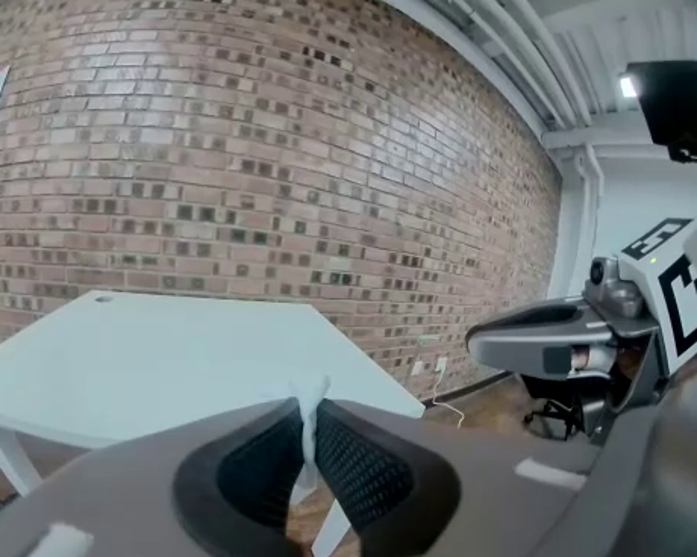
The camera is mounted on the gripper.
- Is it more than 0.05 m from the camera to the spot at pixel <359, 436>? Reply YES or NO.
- YES.
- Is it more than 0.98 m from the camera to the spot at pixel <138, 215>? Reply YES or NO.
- NO.
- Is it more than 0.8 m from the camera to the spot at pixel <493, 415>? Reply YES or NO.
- YES.
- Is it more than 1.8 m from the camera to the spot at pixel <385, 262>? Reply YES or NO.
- NO.
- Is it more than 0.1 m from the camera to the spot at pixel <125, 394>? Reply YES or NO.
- YES.
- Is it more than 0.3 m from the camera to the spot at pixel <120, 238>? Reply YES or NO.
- YES.
